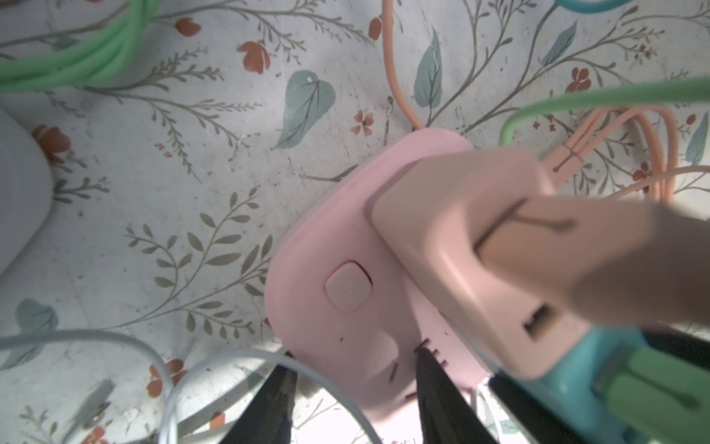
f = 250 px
Per the end effector's camera, does it need to go up or down to point at the pink rounded power socket block located at (351, 315)?
(A) down
(B) up
B
Could you estimate how far the pink rounded power socket block located at (351, 315) is from the camera?
(A) 43 mm
(B) 87 mm
(C) 61 mm
B
